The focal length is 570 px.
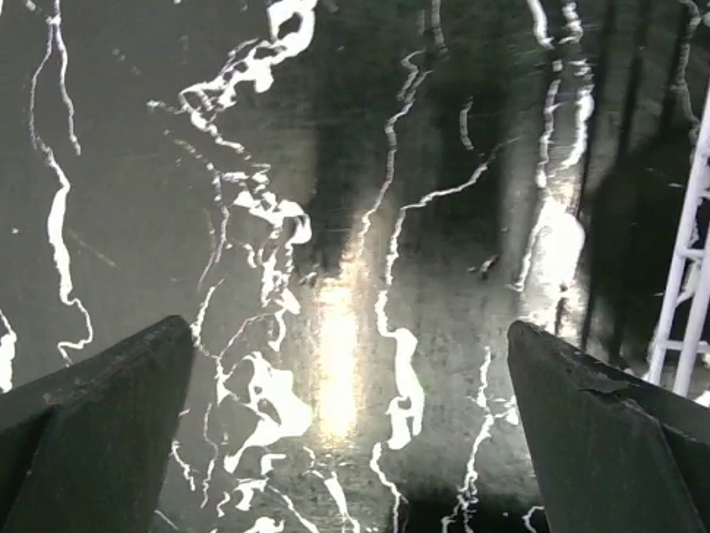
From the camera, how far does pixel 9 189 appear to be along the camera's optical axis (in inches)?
9.03

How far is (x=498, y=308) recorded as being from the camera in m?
0.213

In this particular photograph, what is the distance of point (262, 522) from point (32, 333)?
13.0 centimetres

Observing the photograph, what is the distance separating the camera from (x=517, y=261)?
207mm

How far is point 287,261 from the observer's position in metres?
0.220

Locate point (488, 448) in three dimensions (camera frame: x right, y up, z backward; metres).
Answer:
(0.054, -0.073, -0.229)

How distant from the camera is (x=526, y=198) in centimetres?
20.1

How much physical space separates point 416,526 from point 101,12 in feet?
0.783

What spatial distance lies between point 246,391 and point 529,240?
0.421ft

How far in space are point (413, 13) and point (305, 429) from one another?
0.166 metres

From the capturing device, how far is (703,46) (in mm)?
180

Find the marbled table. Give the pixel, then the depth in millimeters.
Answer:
[109, 123], 216 millimeters

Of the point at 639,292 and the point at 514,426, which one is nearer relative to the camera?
the point at 639,292

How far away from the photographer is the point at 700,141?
0.188m

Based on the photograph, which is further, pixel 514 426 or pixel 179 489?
pixel 179 489

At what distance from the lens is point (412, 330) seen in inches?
8.68

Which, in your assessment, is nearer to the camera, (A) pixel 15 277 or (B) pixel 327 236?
(B) pixel 327 236

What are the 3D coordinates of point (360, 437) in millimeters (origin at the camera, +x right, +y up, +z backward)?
(2, -70, -236)
